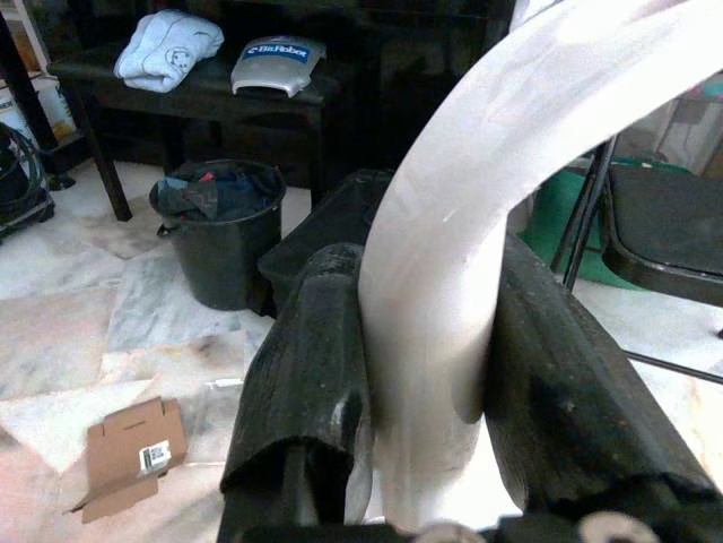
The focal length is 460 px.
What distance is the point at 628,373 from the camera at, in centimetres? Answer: 7.5 cm
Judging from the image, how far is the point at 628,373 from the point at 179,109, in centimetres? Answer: 109.9 cm
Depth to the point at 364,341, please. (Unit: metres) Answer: 0.070 m
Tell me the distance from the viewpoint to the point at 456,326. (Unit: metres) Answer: 0.063 m
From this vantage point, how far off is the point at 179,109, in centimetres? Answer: 101.0 cm
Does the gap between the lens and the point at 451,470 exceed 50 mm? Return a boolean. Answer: true
